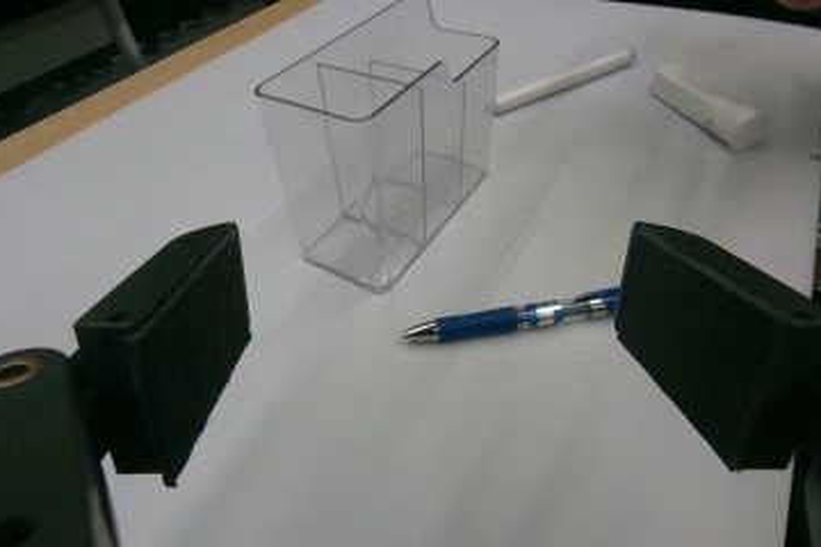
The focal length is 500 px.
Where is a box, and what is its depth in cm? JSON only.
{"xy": [384, 147], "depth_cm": 20.6}
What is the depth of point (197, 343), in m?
0.086
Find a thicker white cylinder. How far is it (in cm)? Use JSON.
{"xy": [708, 105], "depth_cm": 33.2}
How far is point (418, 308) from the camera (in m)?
0.253
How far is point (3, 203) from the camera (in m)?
0.340
